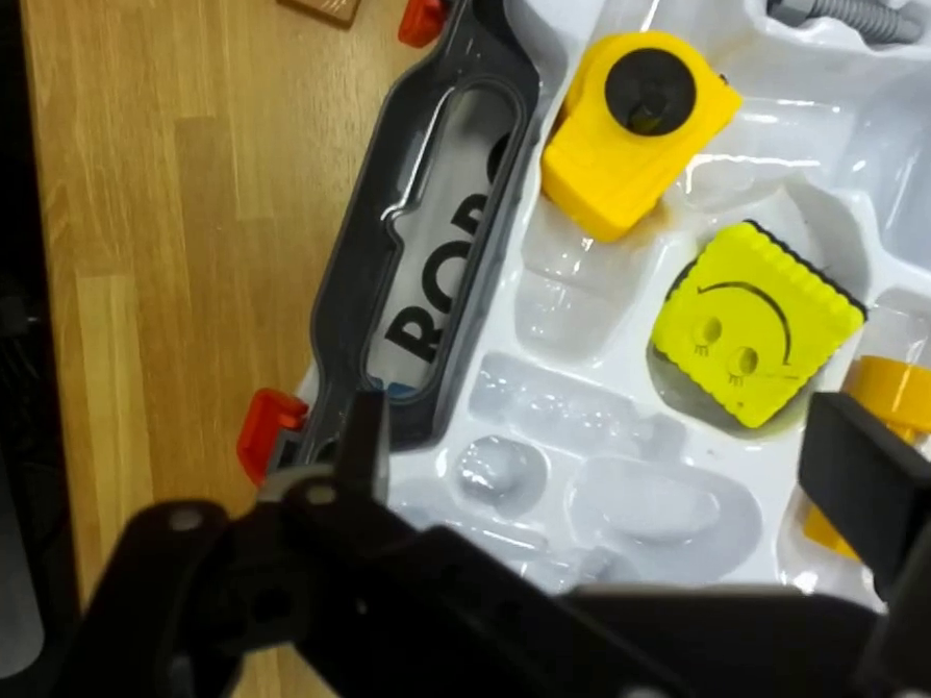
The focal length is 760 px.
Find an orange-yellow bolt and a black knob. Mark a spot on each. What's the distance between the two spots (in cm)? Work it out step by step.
Orange-yellow bolt: pixel (903, 397), depth ≈ 25.1 cm
Black knob: pixel (650, 93), depth ≈ 25.0 cm
Difference across the image ≈ 13.0 cm
Depth difference = 25.1 − 25.0 = 0.1 cm
Total distance = √(difference across the image² + depth difference²) = √(13.0² + 0.1²) = 13.0 cm
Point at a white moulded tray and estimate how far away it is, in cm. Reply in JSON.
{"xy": [564, 318], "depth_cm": 25.8}
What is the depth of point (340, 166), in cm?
40.5
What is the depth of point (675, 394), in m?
0.27
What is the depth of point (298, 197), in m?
0.40
